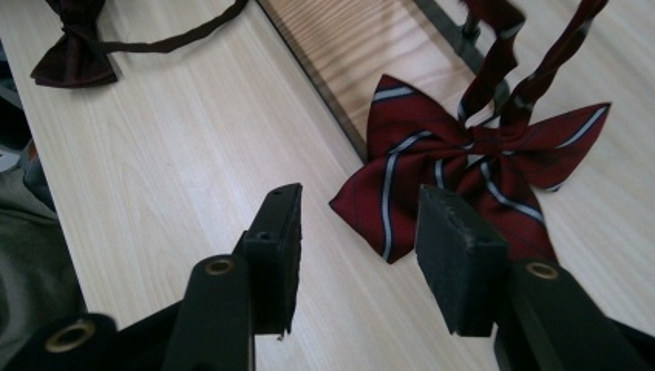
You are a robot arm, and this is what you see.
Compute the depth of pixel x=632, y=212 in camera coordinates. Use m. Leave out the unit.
0.203
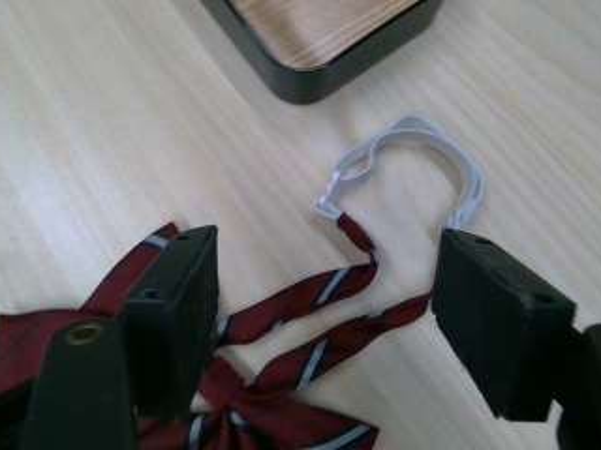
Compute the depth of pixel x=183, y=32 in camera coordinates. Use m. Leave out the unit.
0.199
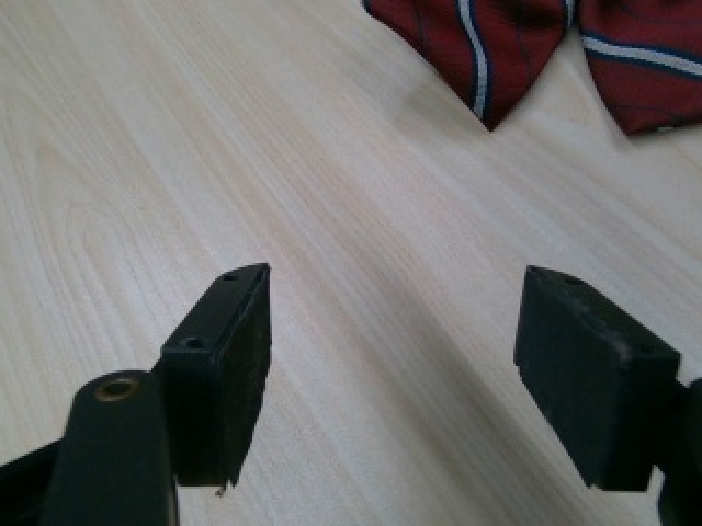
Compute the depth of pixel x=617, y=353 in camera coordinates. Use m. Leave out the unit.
0.067
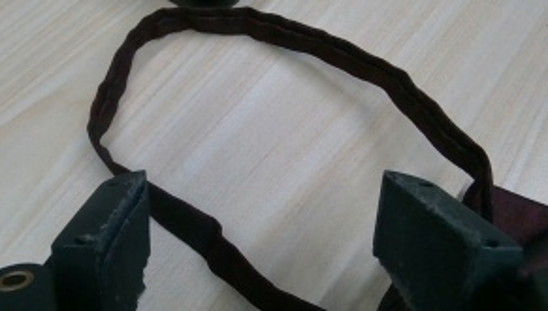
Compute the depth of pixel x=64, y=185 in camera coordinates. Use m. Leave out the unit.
0.154
